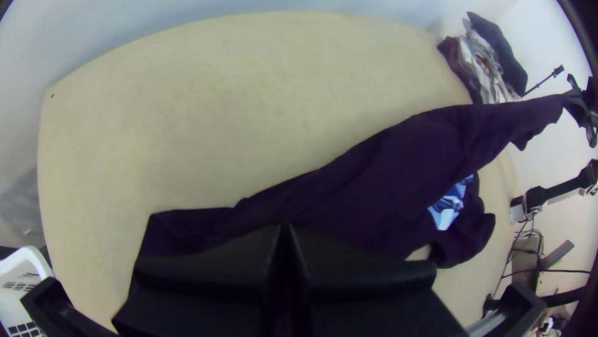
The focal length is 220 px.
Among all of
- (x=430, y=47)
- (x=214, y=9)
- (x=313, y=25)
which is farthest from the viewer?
(x=430, y=47)

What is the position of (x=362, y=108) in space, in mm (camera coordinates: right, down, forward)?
(109, -89, 274)

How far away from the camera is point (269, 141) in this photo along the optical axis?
0.729 feet

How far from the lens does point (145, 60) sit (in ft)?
0.70

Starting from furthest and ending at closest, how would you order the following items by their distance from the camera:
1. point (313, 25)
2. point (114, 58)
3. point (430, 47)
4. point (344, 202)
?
point (430, 47) > point (313, 25) > point (114, 58) > point (344, 202)

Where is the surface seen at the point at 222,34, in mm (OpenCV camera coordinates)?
(-89, -198, 254)

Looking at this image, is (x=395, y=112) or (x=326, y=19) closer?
(x=395, y=112)

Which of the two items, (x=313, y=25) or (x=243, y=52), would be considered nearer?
(x=243, y=52)

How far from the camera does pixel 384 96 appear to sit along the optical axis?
298 millimetres

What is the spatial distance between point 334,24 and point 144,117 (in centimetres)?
36.1

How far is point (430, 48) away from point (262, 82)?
1.904 feet

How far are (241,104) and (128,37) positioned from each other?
24.0 cm

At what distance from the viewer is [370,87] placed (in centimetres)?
29.5

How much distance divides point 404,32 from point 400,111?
351 mm

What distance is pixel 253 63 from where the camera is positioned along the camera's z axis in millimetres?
250

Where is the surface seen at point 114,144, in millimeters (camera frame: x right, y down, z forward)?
(-180, -30, 176)

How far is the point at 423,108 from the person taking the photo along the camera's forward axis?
325mm

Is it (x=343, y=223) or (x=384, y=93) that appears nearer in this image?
(x=343, y=223)

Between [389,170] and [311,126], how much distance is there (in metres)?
0.11

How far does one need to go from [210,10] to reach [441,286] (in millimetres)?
577

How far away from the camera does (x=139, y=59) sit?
21.1 cm

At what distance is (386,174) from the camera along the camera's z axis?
0.540ft

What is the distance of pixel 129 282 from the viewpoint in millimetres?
144
